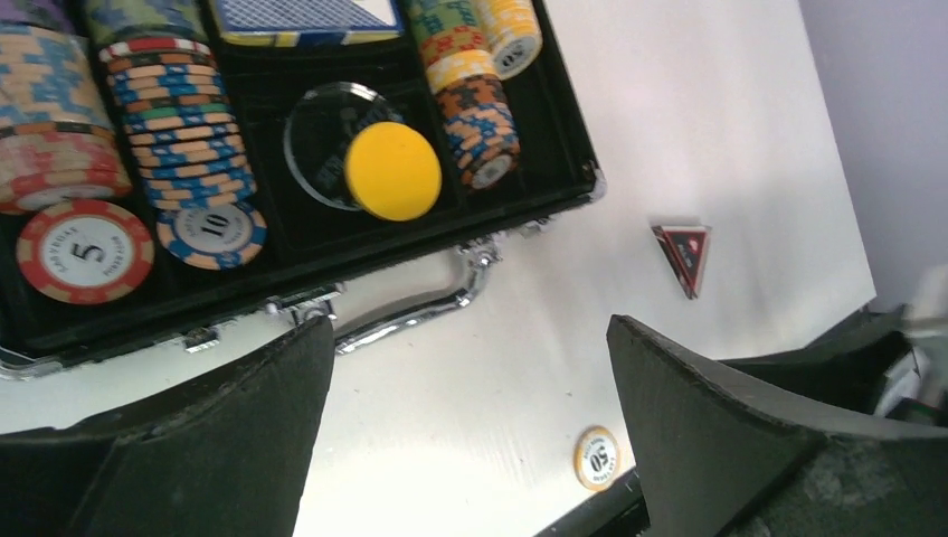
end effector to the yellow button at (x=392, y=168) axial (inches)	4.4
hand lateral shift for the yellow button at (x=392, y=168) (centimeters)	left: 4.0
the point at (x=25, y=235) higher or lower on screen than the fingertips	higher
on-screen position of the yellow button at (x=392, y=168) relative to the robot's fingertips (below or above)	above
